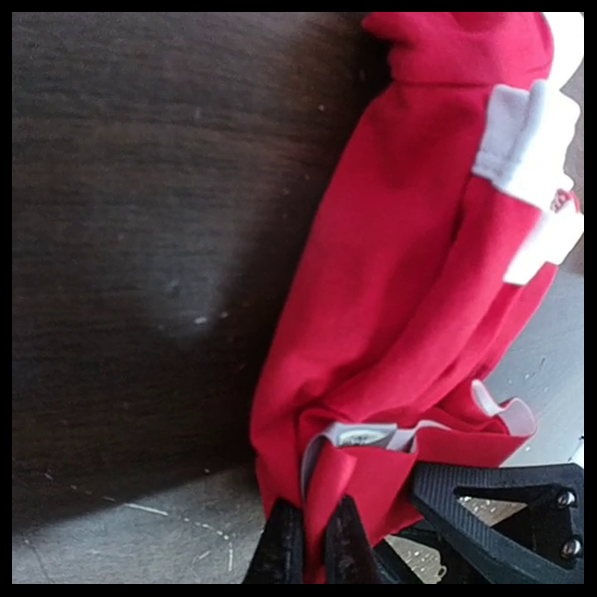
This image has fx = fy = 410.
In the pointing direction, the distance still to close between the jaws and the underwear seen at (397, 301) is 1.7 cm.
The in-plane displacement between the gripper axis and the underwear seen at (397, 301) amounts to 1.8 cm to the right and 5.0 cm up.
